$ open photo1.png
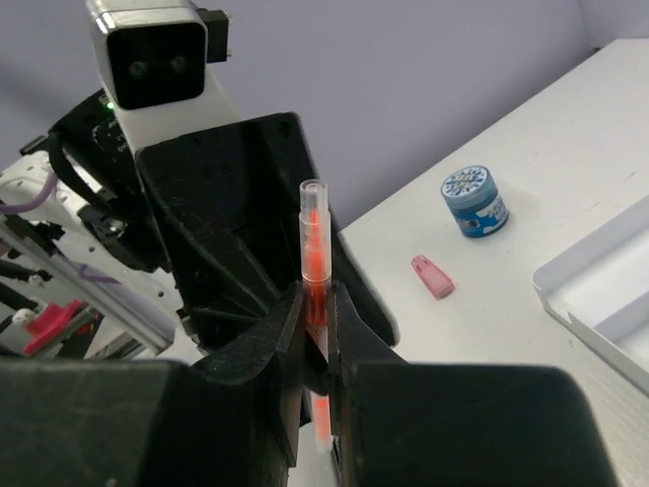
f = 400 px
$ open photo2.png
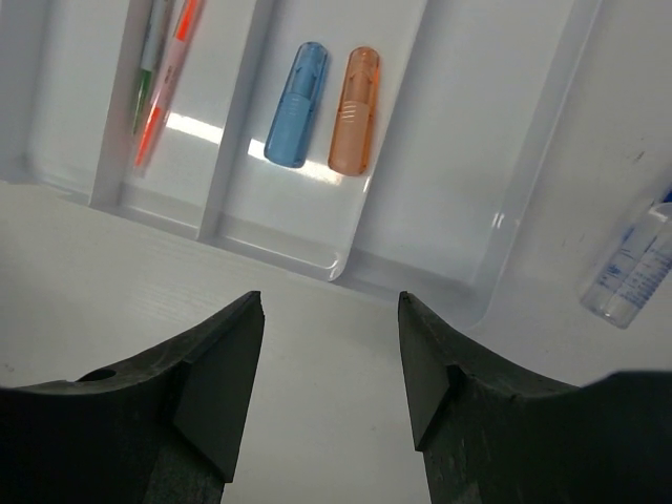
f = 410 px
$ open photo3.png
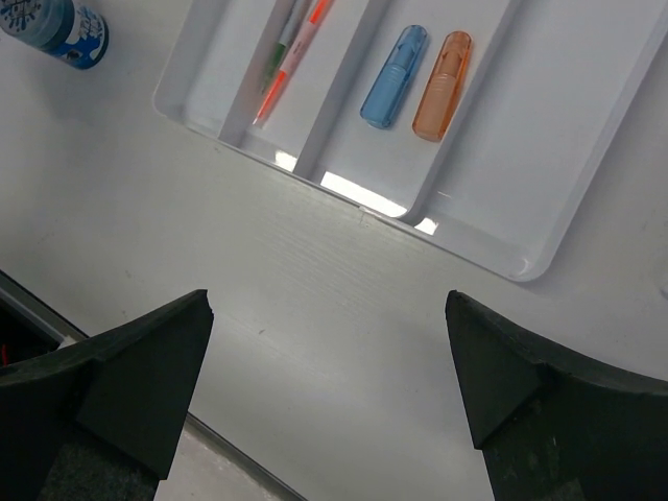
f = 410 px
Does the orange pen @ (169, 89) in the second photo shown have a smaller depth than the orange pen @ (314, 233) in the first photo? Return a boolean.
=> False
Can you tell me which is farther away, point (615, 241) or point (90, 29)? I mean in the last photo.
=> Point (90, 29)
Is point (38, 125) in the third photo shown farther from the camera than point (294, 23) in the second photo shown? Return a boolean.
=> True
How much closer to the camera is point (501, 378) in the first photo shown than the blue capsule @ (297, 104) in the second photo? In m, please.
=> 0.247 m
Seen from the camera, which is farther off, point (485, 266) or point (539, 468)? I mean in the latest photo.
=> Point (485, 266)
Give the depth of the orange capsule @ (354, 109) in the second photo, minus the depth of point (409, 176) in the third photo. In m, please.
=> -0.054 m
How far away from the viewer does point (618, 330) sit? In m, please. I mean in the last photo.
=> 0.287 m
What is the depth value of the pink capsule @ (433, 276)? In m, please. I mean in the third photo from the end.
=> 0.499 m
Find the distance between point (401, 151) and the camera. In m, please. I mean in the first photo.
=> 0.753 m
